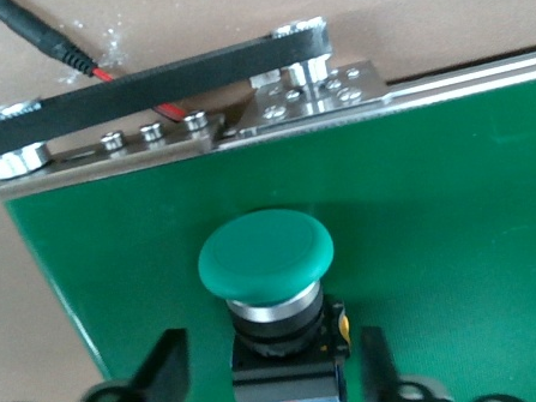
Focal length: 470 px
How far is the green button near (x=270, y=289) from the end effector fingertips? My estimate: 2 inches.
